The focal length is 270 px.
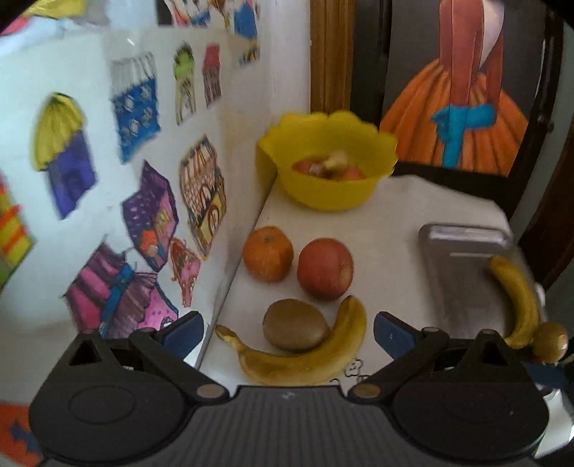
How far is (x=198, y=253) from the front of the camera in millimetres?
241

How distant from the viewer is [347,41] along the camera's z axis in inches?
14.15

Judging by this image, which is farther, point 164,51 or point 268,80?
point 268,80

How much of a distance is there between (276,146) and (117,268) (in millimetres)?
353

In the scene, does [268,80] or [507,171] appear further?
[507,171]

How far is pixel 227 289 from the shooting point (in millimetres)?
328

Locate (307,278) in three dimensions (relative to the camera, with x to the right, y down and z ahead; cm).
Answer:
(2.1, 3.1, 29.1)

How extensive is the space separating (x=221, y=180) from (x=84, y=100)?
19.6cm

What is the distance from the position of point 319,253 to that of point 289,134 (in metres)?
0.268

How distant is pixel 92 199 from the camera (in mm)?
109

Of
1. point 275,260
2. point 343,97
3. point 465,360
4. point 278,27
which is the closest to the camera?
point 465,360

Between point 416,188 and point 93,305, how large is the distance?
21.66 inches

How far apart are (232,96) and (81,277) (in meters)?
0.253

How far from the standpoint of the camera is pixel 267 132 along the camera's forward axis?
423mm

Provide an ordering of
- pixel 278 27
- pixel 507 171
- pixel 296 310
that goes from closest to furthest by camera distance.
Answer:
pixel 296 310 → pixel 278 27 → pixel 507 171

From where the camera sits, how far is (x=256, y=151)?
1.277ft

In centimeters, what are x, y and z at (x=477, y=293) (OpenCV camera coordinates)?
(27.6, 6.3, 31.3)

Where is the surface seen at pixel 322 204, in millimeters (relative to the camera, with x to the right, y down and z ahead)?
(53, -71, 410)

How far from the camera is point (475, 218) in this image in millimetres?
434

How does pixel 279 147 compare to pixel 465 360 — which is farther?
pixel 279 147

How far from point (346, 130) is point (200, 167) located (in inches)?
13.16

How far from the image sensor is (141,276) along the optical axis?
0.160m

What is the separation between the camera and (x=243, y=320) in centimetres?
30.2
